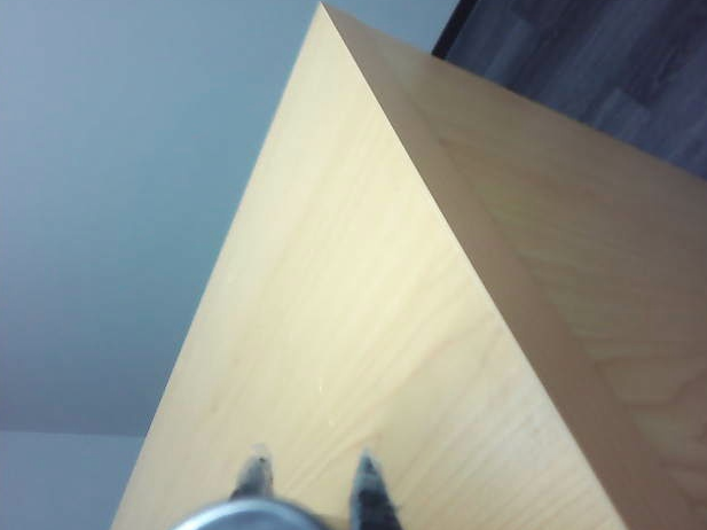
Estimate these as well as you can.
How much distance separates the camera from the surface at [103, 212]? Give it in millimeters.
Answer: ~1636 millimeters
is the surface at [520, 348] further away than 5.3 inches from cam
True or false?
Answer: True
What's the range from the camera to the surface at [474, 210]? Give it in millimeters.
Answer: ~254 millimeters
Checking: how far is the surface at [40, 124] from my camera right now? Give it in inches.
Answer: ~55 inches
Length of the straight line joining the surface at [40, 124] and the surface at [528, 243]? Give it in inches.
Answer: ~60 inches
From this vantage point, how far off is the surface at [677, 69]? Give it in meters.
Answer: ~1.02 meters
